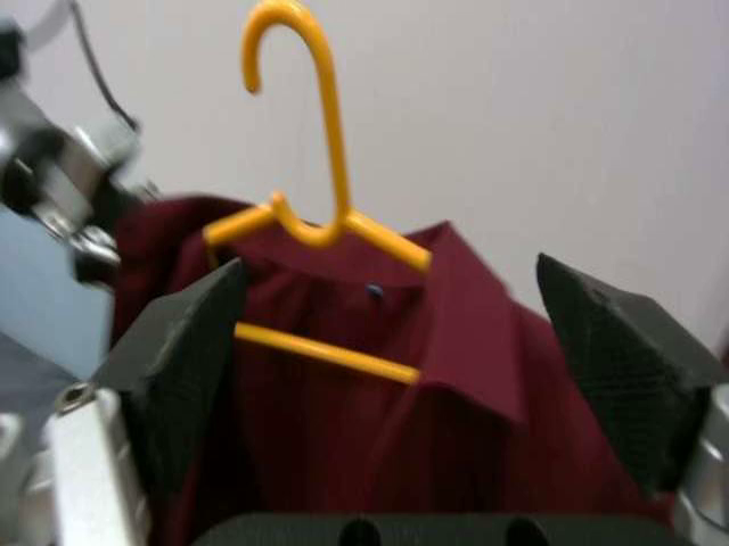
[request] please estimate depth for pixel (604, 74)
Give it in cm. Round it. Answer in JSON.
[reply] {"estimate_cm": 54}
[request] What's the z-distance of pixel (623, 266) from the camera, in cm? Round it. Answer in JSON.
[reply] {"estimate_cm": 58}
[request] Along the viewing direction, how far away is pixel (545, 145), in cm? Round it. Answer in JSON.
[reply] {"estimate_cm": 59}
